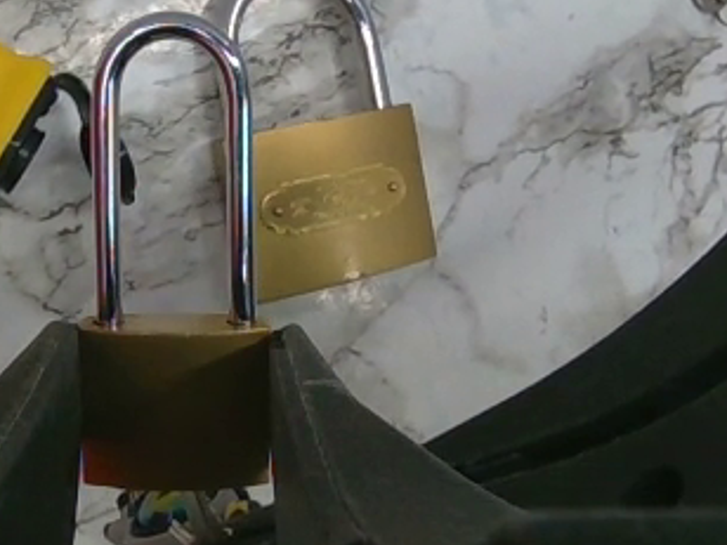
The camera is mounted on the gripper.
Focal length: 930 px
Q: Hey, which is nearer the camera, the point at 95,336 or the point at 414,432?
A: The point at 95,336.
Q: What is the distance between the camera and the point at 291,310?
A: 29.4 centimeters.
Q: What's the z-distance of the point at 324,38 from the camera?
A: 29.4 centimeters.
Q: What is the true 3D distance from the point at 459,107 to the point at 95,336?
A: 21.1 centimeters.
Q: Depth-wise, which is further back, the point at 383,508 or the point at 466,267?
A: The point at 466,267.
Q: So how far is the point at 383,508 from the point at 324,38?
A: 23.6 centimeters.
